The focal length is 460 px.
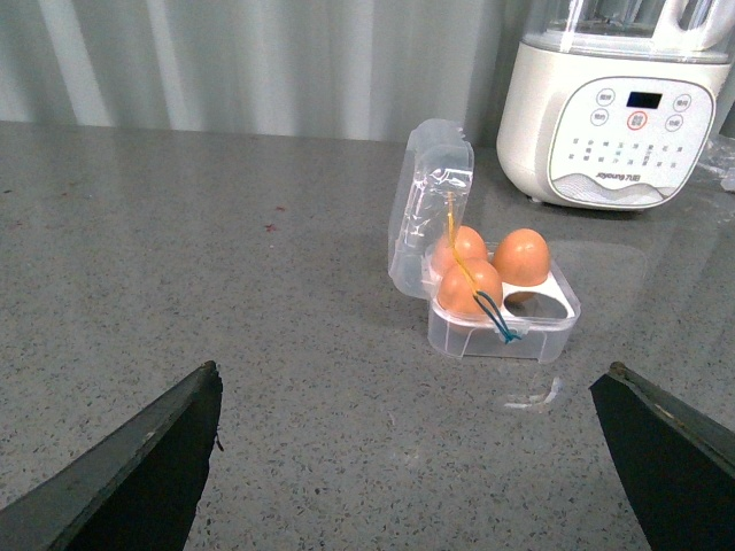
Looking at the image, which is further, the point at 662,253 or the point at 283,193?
the point at 283,193

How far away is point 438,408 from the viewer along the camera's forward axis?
0.893 feet

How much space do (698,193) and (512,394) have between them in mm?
538

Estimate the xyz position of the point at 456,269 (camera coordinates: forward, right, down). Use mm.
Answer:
(300, 59, -9)

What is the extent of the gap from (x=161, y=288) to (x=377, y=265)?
0.180 meters

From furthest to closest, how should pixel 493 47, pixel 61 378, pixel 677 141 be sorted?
1. pixel 493 47
2. pixel 677 141
3. pixel 61 378

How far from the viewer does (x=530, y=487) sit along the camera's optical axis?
0.230m

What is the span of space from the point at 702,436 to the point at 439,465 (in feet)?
0.589

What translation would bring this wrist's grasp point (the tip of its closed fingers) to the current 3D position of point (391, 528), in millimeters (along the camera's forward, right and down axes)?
(107, 2, 92)

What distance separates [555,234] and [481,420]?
0.292 meters

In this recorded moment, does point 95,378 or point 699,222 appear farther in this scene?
point 699,222

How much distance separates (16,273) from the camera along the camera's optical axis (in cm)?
37.2

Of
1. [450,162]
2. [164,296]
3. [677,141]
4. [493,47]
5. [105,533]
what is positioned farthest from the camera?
[493,47]

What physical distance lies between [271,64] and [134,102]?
235 mm

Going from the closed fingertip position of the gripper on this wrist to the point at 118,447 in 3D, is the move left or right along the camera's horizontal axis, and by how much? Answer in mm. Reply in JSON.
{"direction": "left", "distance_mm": 48}

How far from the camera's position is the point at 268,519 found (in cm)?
20.9

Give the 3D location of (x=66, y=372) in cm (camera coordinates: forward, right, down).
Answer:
(28.1, -18.6, 5.6)

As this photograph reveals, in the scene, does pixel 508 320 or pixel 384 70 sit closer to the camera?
pixel 508 320

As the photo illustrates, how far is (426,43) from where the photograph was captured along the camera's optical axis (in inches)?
26.66

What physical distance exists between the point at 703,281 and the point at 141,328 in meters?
0.481

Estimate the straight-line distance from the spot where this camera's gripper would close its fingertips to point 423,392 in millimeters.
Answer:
188

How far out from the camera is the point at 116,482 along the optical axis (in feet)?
0.212

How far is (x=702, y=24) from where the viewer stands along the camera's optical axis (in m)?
0.448

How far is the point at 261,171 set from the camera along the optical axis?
613mm

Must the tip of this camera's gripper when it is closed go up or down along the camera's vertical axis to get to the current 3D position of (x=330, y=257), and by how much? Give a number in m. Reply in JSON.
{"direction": "up", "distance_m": 0.044}

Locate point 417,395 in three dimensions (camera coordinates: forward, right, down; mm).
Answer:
(279, 31, 69)

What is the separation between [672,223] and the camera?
53.5 cm
